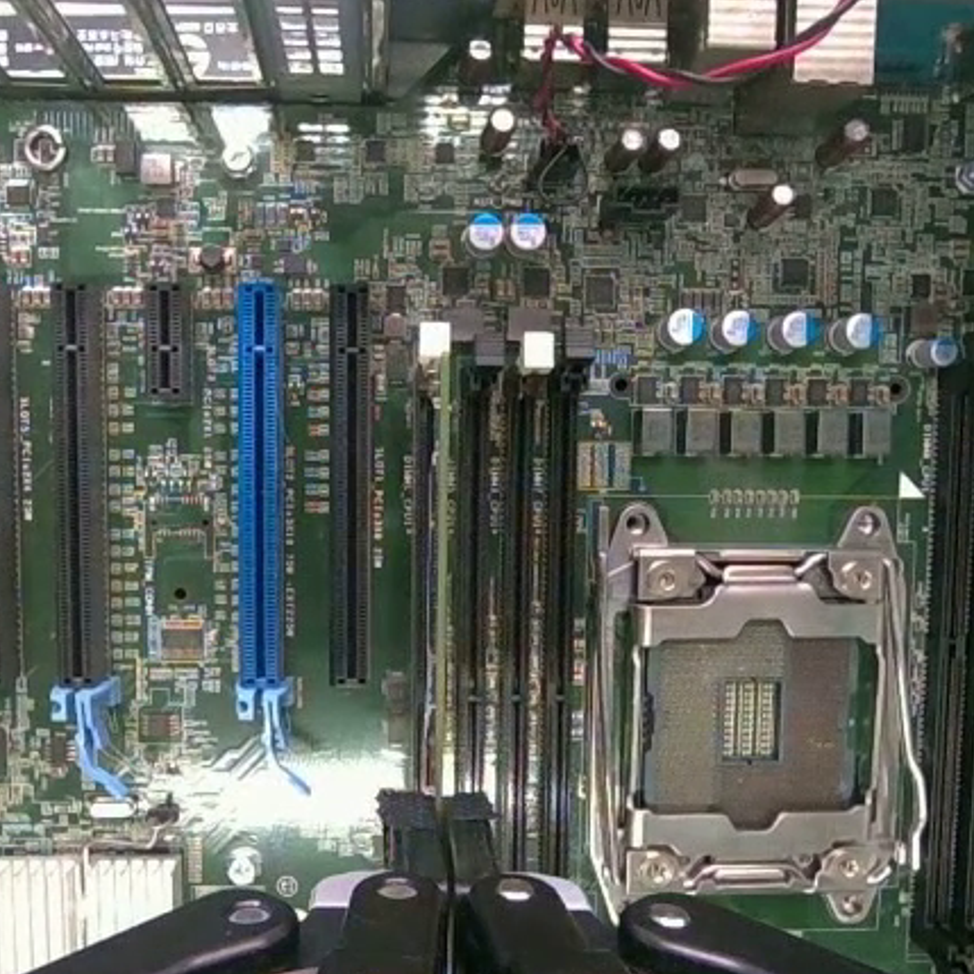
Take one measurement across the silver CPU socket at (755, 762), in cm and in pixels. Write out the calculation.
Physical span ≈ 8.3 cm
Endpoints: (754, 890), (758, 549)
Apparent span = √((758 − 754)² + (890 − 549)²) = 341 px
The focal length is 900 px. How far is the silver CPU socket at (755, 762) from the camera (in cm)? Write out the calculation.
Distance from the camera = focal length × physical span ÷ apparent span = 900 × 8.3 ÷ 341 = 21.9 cm
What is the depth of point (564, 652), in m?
0.212
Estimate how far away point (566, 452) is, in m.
0.208
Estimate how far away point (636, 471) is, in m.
0.212
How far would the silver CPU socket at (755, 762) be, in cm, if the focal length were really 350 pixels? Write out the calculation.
Distance from the camera = focal length × physical span ÷ apparent span = 350 × 8.3 ÷ 341 = 8.5 cm
